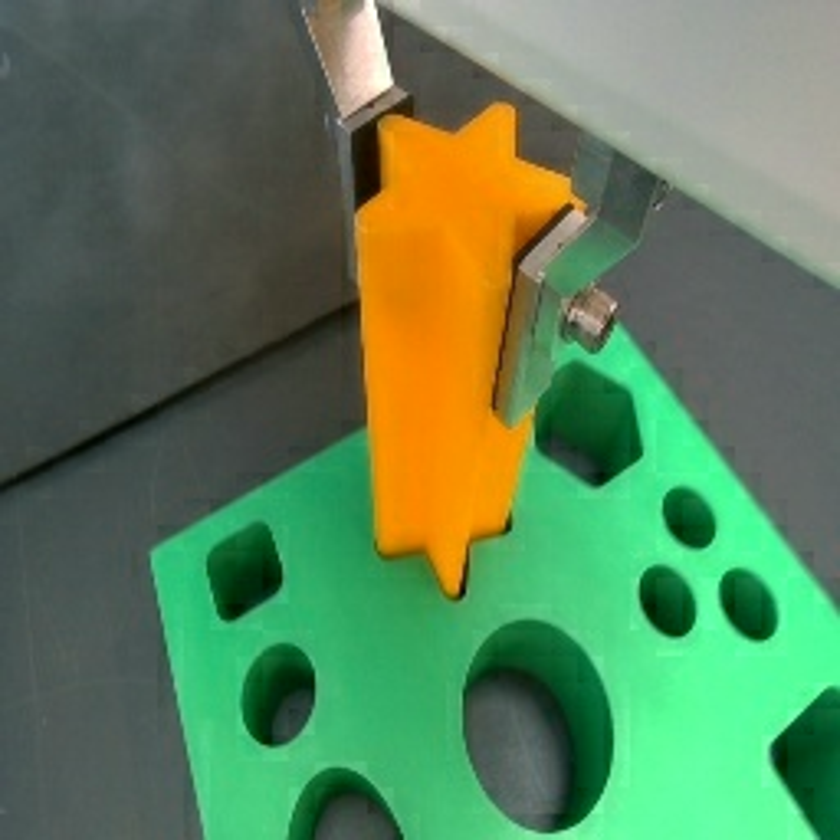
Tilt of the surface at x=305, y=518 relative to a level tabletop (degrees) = 1
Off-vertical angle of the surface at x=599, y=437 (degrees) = 3
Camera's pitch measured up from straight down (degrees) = 36
